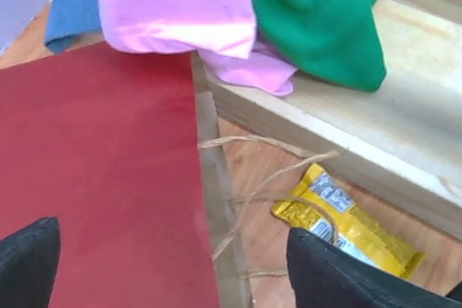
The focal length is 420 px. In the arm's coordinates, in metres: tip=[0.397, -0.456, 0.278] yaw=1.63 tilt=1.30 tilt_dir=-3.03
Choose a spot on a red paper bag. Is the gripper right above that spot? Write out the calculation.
Red paper bag: at (79, 137)
Spot straight below the gripper: (200, 277)
Offset right in the image ~ -0.086 m
Offset up in the image ~ 0.100 m
Image right, in the arm's axes = (cos(yaw), sin(yaw)) = (cos(1.63), sin(1.63)) = (-0.059, 0.998)
Image up, in the arm's axes = (-sin(yaw), cos(yaw)) = (-0.998, -0.059)
Move = offset right * image right + offset up * image up = -0.086 * (-0.059, 0.998) + 0.100 * (-0.998, -0.059) = (-0.095, -0.092) m
Target = tip + move = (0.397, -0.456) + (-0.095, -0.092) = (0.302, -0.548) m
Length of the move = sqrt((-0.095)**2 + (-0.092)**2) = 0.132 m
Lined up (within 0.02 m)? 0.132 >= 0.02, so no
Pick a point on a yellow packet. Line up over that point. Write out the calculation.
Yellow packet: at (363, 239)
Spot straight below the gripper: (200, 277)
Offset right in the image ~ 0.124 m
Offset up in the image ~ 0.061 m
Image right, in the arm's axes = (cos(yaw), sin(yaw)) = (cos(1.63), sin(1.63)) = (-0.059, 0.998)
Image up, in the arm's axes = (-sin(yaw), cos(yaw)) = (-0.998, -0.059)
Move = offset right * image right + offset up * image up = 0.124 * (-0.059, 0.998) + 0.061 * (-0.998, -0.059) = (-0.068, 0.120) m
Target = tip + move = (0.397, -0.456) + (-0.068, 0.120) = (0.329, -0.336) m
Length of the move = sqrt((-0.068)**2 + 0.120**2) = 0.138 m
Lined up before the move (within 0.02 m)? 0.138 >= 0.02, so no
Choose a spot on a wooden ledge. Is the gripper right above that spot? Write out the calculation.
Wooden ledge: at (425, 140)
Spot straight below the gripper: (200, 277)
Offset right in the image ~ 0.201 m
Offset up in the image ~ 0.162 m
Image right, in the arm's axes = (cos(yaw), sin(yaw)) = (cos(1.63), sin(1.63)) = (-0.059, 0.998)
Image up, in the arm's axes = (-sin(yaw), cos(yaw)) = (-0.998, -0.059)
Move = offset right * image right + offset up * image up = 0.201 * (-0.059, 0.998) + 0.162 * (-0.998, -0.059) = (-0.174, 0.191) m
Target = tip + move = (0.397, -0.456) + (-0.174, 0.191) = (0.223, -0.265) m
Length of the move = sqrt((-0.174)**2 + 0.191**2) = 0.258 m
Lined up (within 0.02 m)? 0.258 >= 0.02, so no
